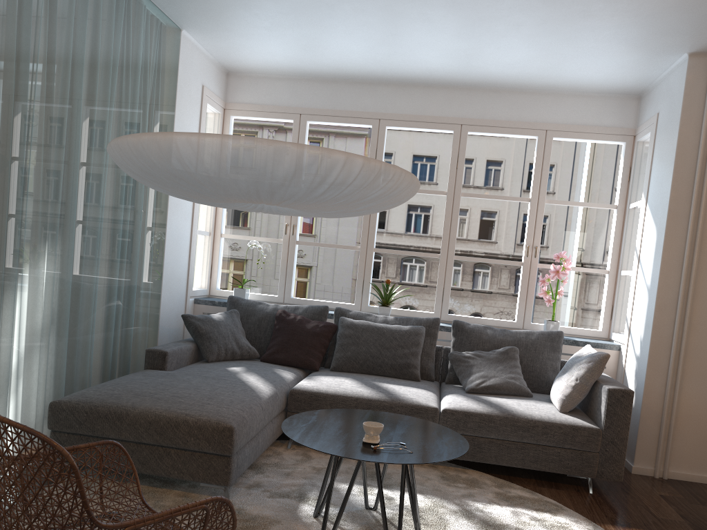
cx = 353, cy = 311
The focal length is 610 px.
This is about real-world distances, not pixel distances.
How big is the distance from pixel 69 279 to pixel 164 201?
4.03 ft

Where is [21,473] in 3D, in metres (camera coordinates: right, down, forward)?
(-0.89, 0.44, 1.63)

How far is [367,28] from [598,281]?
5157 cm

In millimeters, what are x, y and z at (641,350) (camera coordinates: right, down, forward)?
(1996, 277, 4228)

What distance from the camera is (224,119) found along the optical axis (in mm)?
5386

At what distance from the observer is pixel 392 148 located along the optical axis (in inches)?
2398

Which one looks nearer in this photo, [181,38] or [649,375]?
[649,375]

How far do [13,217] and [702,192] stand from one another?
13.2 ft

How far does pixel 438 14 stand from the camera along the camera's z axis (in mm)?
3723

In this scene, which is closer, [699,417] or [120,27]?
[120,27]

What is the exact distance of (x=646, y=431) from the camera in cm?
412

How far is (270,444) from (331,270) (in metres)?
58.6

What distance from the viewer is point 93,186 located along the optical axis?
3532 millimetres

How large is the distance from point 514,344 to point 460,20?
222 centimetres

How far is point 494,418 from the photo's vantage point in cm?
369

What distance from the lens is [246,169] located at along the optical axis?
233 centimetres

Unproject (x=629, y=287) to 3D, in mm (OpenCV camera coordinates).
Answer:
(11263, -959, 24932)

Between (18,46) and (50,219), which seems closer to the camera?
(18,46)

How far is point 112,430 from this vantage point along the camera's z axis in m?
2.97

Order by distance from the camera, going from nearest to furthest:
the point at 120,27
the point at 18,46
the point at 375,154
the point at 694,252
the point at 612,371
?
the point at 18,46
the point at 120,27
the point at 694,252
the point at 612,371
the point at 375,154

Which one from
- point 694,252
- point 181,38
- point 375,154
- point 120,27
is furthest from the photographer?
point 375,154

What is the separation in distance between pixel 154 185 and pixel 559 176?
57.1m

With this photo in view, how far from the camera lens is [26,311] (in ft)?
10.1
